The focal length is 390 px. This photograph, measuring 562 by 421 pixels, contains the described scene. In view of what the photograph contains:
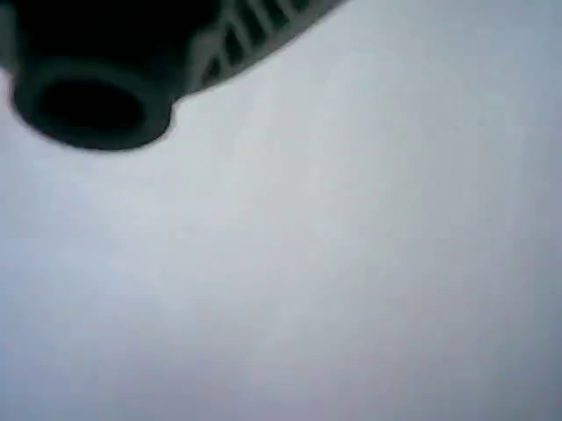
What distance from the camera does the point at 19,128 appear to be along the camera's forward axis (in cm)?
20.8

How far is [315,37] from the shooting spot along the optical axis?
0.633 feet

